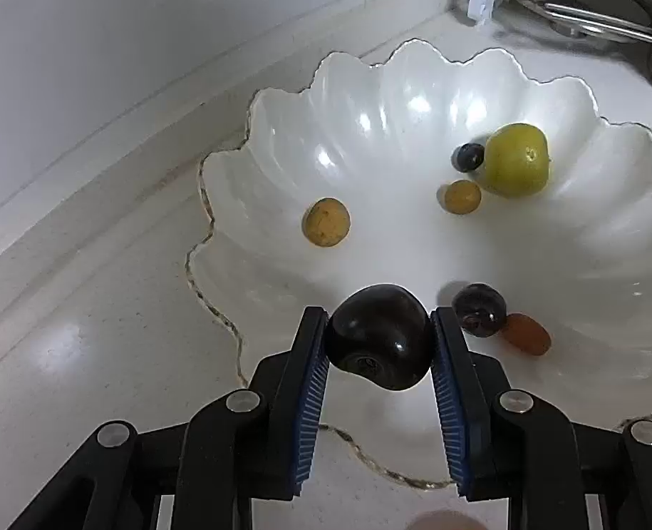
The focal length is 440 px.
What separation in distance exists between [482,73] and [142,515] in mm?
316

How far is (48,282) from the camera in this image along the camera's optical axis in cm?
27.2

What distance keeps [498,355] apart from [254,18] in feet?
0.952

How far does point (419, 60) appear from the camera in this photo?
0.913ft

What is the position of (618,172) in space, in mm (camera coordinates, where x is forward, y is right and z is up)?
(238, 193, 56)

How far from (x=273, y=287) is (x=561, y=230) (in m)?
0.186

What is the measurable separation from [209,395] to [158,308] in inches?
2.59

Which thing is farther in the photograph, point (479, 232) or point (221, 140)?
point (221, 140)

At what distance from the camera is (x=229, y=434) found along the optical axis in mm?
71

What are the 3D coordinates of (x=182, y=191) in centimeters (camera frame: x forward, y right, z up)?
(30.9, -10.7, 5.1)

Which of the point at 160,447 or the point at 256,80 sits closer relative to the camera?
the point at 160,447

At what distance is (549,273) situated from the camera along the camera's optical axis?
0.799ft

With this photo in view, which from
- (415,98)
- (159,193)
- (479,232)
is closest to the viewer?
(479,232)

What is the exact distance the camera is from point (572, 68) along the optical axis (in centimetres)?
37.4

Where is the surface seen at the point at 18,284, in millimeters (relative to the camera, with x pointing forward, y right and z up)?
(257, -221, -22)

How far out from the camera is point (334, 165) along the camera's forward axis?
0.909ft

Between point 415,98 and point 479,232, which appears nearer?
point 479,232

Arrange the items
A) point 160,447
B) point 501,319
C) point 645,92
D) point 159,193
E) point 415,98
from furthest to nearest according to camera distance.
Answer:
point 645,92 > point 159,193 > point 415,98 > point 501,319 > point 160,447

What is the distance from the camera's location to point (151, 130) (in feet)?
0.935

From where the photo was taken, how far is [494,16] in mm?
436

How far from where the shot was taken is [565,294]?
234 millimetres

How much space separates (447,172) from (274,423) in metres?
0.249
